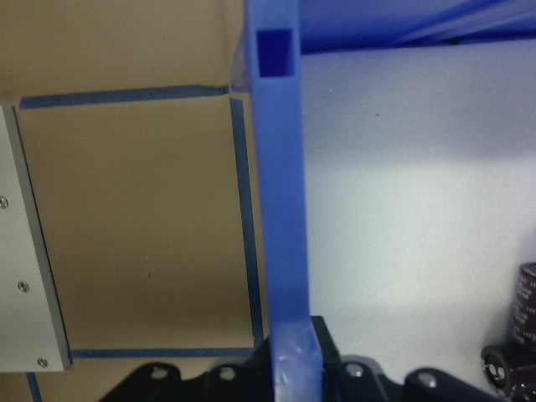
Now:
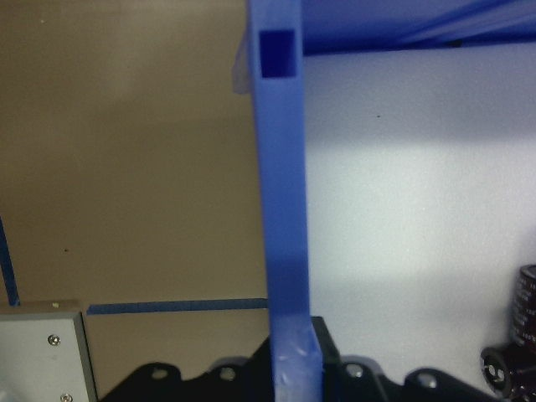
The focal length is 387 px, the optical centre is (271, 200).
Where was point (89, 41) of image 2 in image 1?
out of view
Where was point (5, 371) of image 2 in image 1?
out of view
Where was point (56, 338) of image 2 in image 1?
out of view
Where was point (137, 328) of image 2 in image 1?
[72, 124]
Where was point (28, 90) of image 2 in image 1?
out of view
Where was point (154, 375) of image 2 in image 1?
on the gripper
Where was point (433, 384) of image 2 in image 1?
on the gripper
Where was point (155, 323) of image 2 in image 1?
[89, 117]
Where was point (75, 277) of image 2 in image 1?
[6, 65]
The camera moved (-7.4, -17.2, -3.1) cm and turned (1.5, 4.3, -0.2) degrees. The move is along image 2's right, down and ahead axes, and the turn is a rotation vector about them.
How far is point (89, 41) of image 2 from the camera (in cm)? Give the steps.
In image 1: out of view, so can't triangulate
Depth by eye ≈ 29.4 cm
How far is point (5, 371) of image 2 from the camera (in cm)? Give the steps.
In image 1: out of view, so can't triangulate
Depth by eye ≈ 35.5 cm
